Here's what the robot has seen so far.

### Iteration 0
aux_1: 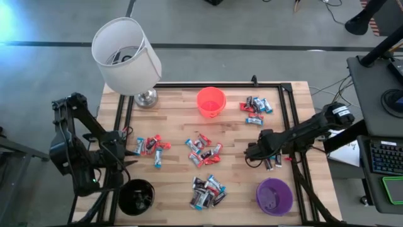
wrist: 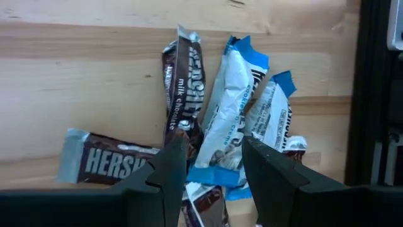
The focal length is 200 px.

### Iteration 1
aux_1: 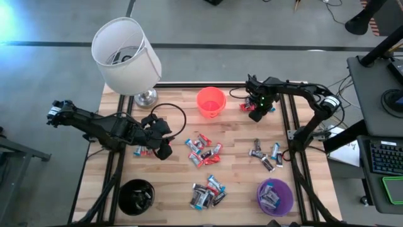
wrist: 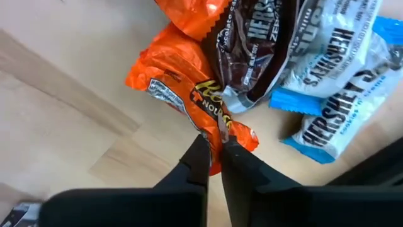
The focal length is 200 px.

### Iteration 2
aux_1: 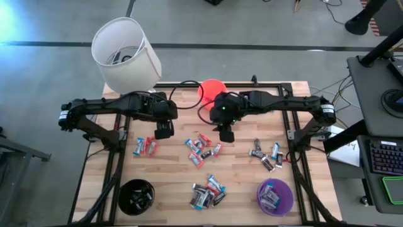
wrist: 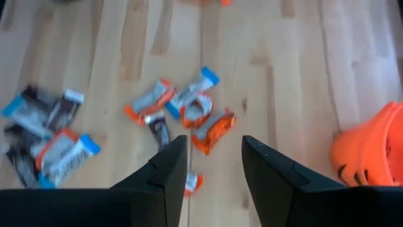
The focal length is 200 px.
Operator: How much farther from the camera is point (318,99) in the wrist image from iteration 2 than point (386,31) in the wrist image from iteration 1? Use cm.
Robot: 23
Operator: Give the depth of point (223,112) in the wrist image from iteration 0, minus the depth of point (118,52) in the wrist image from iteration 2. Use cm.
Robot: -24
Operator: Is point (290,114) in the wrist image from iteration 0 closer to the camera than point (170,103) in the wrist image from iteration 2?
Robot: yep
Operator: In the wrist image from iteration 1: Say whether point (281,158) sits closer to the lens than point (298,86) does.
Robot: nope
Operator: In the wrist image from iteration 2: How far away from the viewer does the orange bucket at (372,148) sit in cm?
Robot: 21
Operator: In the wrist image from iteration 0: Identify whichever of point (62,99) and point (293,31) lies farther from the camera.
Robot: point (293,31)
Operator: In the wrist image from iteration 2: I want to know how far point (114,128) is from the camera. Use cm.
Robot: 32
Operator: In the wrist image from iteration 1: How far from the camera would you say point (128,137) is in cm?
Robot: 13
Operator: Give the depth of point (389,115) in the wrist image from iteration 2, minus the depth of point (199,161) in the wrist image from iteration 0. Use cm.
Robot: 9
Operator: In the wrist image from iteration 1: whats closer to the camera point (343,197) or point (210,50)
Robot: point (343,197)
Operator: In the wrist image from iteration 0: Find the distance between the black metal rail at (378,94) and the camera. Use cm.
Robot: 14
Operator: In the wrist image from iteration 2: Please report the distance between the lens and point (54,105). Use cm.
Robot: 32
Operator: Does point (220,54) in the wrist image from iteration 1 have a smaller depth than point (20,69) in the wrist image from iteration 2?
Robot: yep
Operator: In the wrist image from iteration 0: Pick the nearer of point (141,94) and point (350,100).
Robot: point (141,94)
